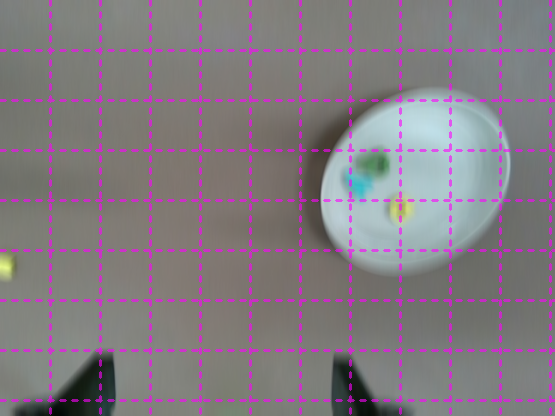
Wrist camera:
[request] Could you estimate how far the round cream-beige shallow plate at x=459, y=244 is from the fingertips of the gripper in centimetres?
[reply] The gap is 36.3 cm.
